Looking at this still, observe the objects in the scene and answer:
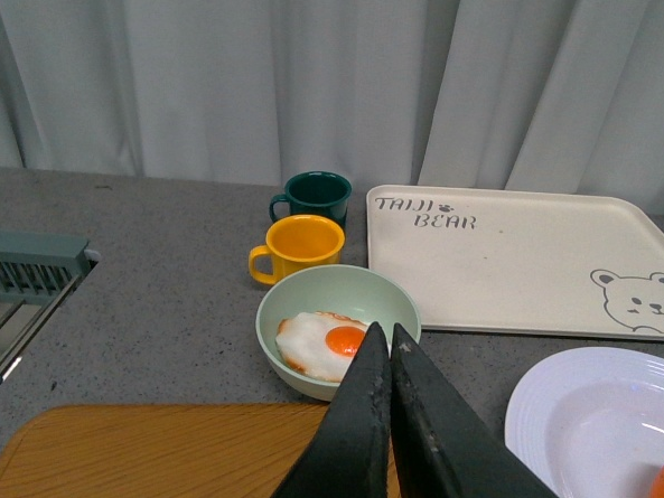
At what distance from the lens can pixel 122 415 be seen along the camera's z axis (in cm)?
33.2

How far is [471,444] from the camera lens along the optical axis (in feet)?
0.209

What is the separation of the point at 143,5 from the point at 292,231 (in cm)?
32.7

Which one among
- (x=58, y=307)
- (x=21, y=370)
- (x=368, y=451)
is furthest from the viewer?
(x=58, y=307)

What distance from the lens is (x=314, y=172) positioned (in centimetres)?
54.4

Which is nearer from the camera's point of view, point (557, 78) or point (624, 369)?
point (624, 369)

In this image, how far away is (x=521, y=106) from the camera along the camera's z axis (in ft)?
1.870

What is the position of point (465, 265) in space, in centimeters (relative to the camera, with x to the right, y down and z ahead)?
(15.4, 1.9, 51.3)

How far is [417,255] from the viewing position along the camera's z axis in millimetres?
526

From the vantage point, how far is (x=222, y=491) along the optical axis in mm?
286

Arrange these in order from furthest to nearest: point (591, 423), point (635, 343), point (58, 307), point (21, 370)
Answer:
point (58, 307), point (635, 343), point (21, 370), point (591, 423)

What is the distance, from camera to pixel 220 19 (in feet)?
1.718

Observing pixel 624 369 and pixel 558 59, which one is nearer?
pixel 624 369

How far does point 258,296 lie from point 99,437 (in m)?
0.192

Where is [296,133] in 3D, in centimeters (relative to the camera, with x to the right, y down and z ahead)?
(-4.9, -15.8, 61.6)

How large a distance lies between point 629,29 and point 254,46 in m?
0.424

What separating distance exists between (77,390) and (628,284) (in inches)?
22.19

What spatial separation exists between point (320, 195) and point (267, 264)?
0.402 feet

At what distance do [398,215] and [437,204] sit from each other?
0.219 feet

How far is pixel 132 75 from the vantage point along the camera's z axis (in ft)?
1.909

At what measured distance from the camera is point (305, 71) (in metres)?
0.563

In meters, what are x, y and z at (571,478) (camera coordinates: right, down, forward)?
(0.170, 0.163, 0.308)
